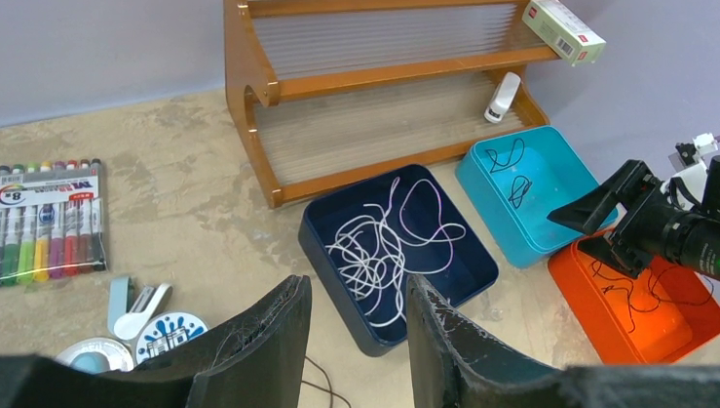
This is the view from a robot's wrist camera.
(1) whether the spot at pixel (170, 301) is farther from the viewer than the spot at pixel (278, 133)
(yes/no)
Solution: No.
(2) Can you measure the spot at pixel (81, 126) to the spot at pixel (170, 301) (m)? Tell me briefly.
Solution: Straight line: 0.257 metres.
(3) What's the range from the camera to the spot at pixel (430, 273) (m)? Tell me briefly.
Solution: Roughly 0.533 metres.
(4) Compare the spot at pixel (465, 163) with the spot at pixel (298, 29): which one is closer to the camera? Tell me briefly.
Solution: Should be the spot at pixel (298, 29).
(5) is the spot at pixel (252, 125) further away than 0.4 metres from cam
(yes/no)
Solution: Yes.
